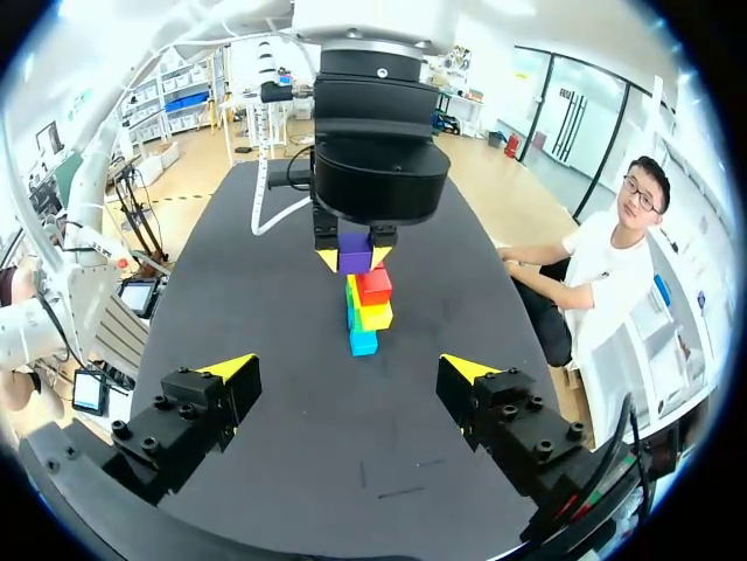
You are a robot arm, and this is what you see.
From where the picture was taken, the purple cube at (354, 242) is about 24.5 cm away.
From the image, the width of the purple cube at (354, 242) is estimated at 3.0 cm.
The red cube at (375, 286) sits 25.7 cm from the camera.
